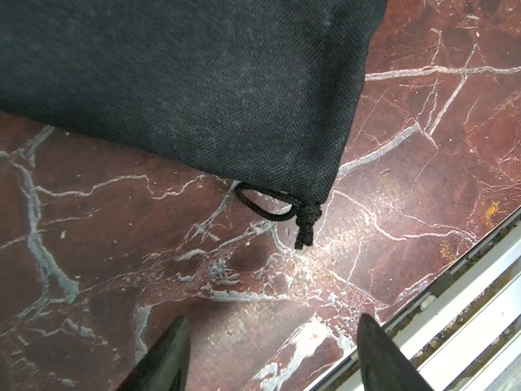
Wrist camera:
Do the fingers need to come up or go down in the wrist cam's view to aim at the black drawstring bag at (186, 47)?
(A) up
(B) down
A
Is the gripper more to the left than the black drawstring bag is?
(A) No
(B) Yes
A
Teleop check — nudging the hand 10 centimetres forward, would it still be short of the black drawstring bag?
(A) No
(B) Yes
A
